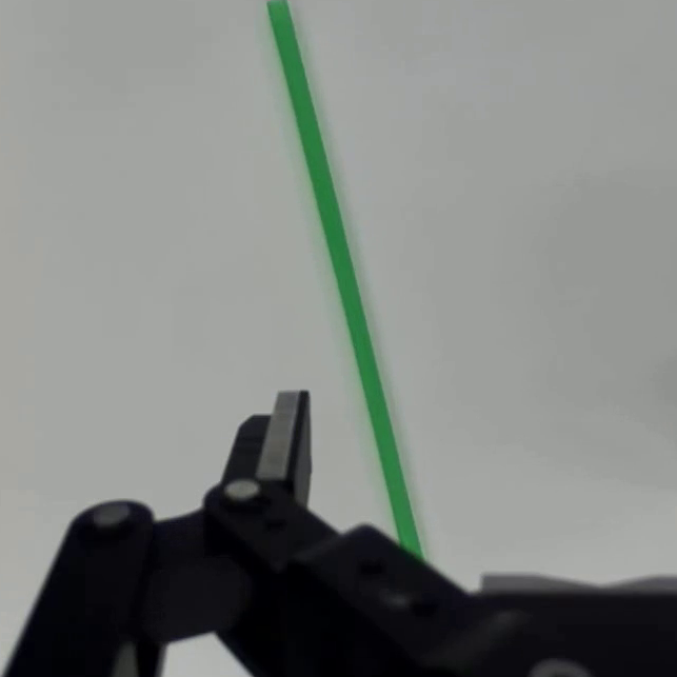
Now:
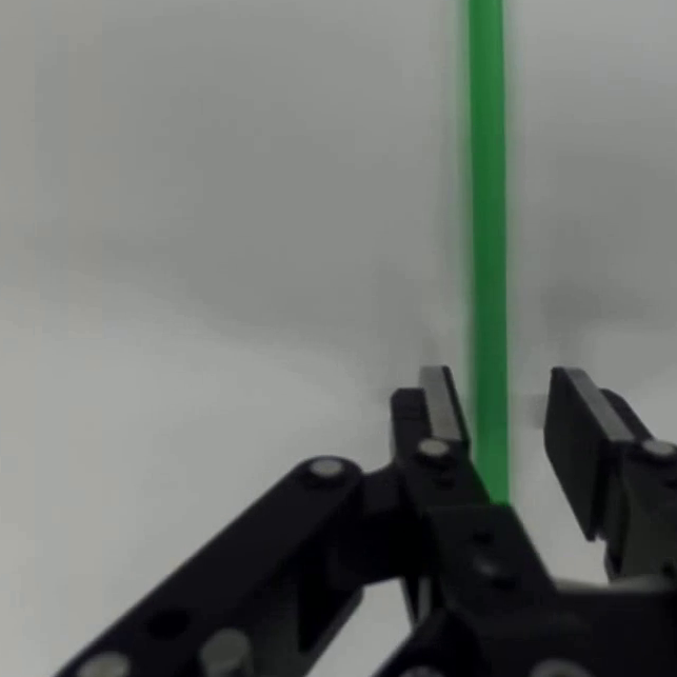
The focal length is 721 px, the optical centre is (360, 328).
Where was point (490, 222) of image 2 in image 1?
[339, 248]
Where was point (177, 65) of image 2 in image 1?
[138, 198]
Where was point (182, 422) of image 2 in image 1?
[190, 400]
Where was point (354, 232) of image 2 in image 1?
[261, 271]
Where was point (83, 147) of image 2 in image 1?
[98, 257]
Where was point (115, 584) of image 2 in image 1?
[176, 497]
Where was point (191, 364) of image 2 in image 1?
[187, 367]
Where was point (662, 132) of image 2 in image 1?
[433, 168]
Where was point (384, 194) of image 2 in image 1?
[273, 245]
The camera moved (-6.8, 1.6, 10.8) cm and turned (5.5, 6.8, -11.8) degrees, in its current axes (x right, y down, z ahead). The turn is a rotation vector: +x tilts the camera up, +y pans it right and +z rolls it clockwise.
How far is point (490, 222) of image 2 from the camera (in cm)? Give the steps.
In image 1: (339, 248)
Lens distortion: small
Corrected for the turn = (339, 248) rotated by (-5.5, -6.8, 11.8) degrees = (263, 305)
Disparity in x = 263 - 490 = -227 px
Pixels from centre = 263 - 360 = -97 px
Depth = (focal length * move right - pixels from centre * move ahead) / disparity = (721 * (-6.8) - (-97) * 10.8) / (-227) = (-4902.8 - (-1047.6)) / (-227) = -3855.2 / (-227) = 17.0 cm
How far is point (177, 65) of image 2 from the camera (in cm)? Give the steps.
In image 1: (138, 198)
Lens distortion: small
Corrected for the turn = (138, 198) rotated by (-5.5, -6.8, 11.8) degrees = (71, 212)
Disparity in y = 212 - 65 = 147 px
Pixels from centre = 212 - 328 = -116 px
Depth = (focal length * move down - pixels from centre * move ahead) / disparity = (721 * 1.6 - (-116) * 10.8) / 147 = (1153.6 - (-1252.8)) / 147 = 2406.4 / 147 = 16.4 cm
